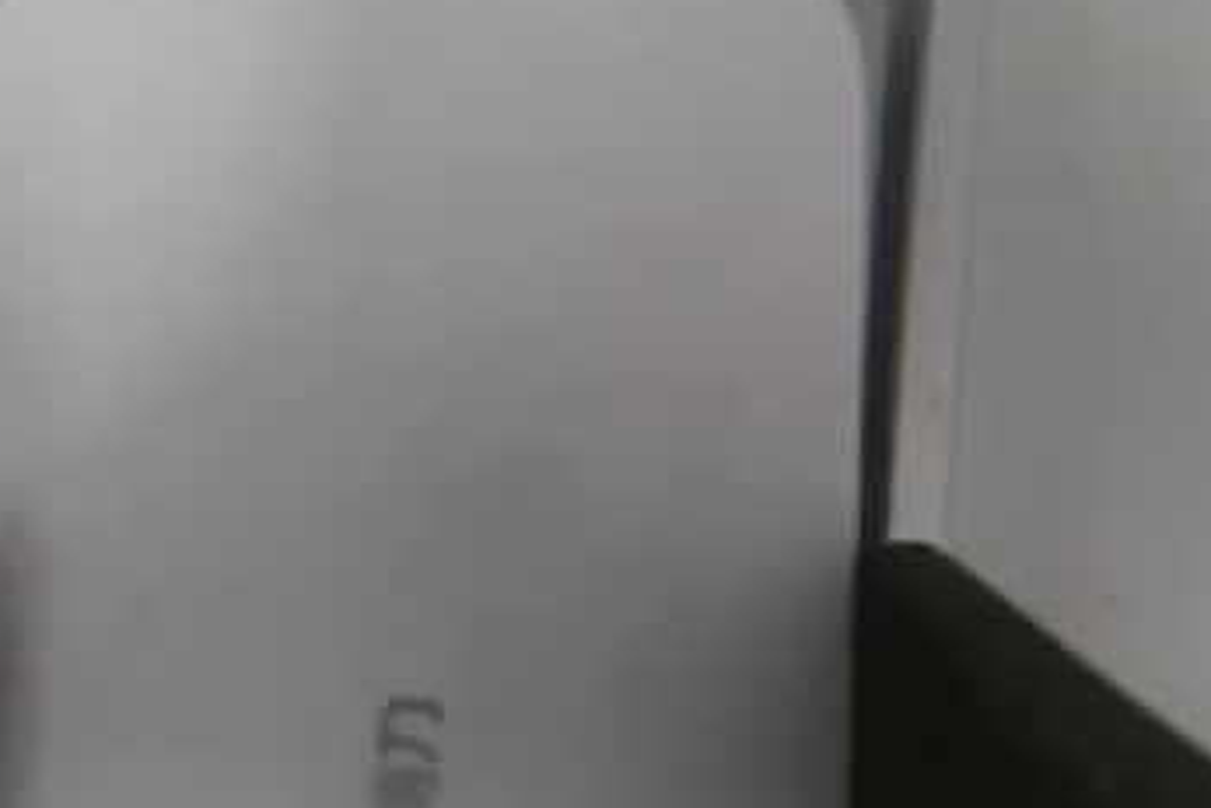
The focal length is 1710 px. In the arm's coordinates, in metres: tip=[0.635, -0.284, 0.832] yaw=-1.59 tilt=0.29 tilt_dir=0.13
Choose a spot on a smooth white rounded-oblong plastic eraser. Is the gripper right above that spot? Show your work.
Smooth white rounded-oblong plastic eraser: pixel (421, 585)
Spot straight below the gripper: (379, 666)
Offset right in the image ≈ 0.003 m
Offset up in the image ≈ 0.007 m
Image right, in the arm's axes = (cos(yaw), sin(yaw)) = (cos(-1.59), sin(-1.59)) = (-0.019, -1.000)
Image up, in the arm's axes = (-sin(yaw), cos(yaw)) = (1.000, -0.019)
Move = offset right * image right + offset up * image up = 0.003 * (-0.019, -1.000) + 0.007 * (1.000, -0.019) = (0.007, -0.003) m
Target = tip + move = (0.635, -0.284) + (0.007, -0.003) = (0.642, -0.287) m
Length of the move = sqrt(0.007^2 + (-0.003)^2) = 0.008 m
Lined up (within 0.02 m)? 0.008 < 0.02, so yes
